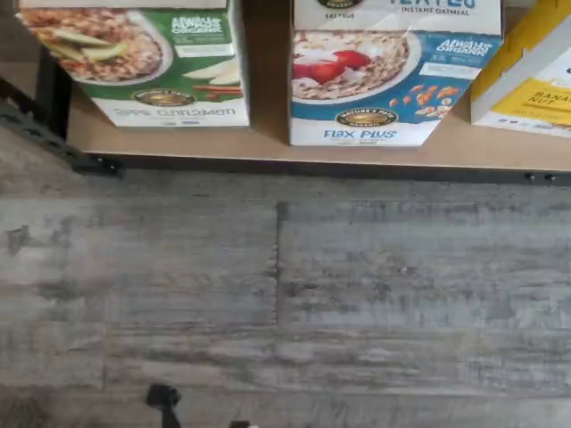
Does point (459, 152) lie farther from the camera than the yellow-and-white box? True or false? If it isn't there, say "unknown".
True
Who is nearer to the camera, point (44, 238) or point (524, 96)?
point (524, 96)
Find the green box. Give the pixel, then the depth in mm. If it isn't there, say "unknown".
(134, 62), 368 millimeters
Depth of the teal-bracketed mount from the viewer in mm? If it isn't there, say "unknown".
unknown
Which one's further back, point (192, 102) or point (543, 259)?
point (543, 259)
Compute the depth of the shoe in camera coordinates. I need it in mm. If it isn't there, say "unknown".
unknown
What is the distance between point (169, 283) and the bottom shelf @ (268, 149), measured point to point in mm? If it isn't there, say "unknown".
186
